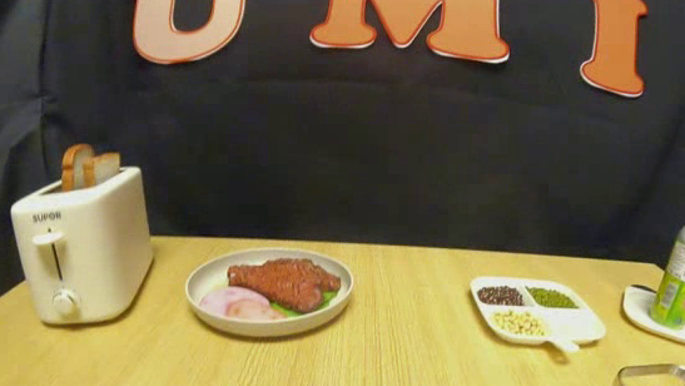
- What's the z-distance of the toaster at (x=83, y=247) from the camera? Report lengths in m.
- 0.363 m
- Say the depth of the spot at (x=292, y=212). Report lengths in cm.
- 77.0 cm
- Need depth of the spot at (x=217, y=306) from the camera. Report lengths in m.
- 0.412 m
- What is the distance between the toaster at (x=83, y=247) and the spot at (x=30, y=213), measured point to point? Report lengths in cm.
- 7.7 cm
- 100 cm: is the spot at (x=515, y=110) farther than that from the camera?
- No
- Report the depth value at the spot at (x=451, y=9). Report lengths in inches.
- 26.0 in
